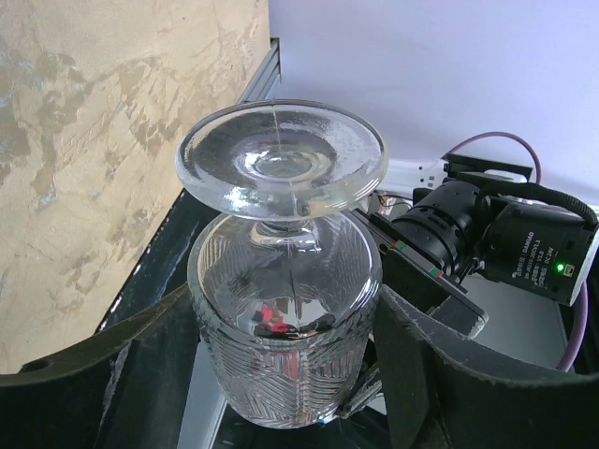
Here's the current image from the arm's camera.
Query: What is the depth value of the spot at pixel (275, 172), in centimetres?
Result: 9.1
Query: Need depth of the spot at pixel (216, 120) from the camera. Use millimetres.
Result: 106
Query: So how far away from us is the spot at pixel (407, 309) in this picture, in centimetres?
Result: 10.6
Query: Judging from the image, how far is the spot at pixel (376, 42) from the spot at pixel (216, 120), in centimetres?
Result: 69.5
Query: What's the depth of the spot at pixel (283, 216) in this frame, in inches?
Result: 3.3
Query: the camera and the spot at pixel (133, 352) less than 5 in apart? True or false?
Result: True
